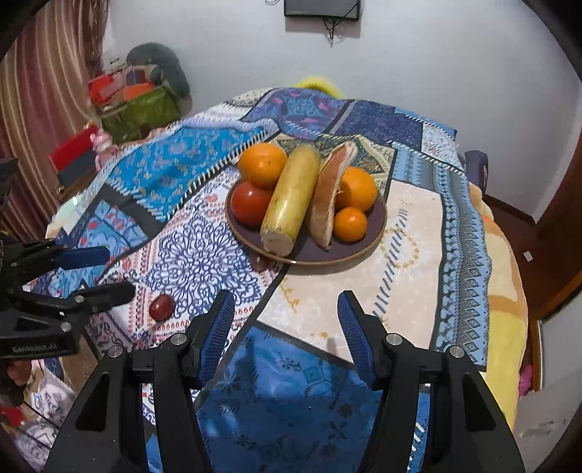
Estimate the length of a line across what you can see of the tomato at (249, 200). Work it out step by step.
True span ≈ 4.0 cm
Edges: (240, 223), (255, 187)
Apparent span = sqrt((255 - 240)^2 + (223 - 187)^2) = 39 px
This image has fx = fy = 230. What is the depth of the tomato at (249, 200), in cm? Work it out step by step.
Distance = focal length * true span / apparent span = 230 * 4.0 / 39 = 23.6 cm
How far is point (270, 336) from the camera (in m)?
0.18
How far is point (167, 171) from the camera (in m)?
0.30
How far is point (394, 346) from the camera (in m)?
0.07
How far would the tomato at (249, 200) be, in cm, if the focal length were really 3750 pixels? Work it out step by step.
Distance = focal length * true span / apparent span = 3750 * 4.0 / 39 = 384.6 cm
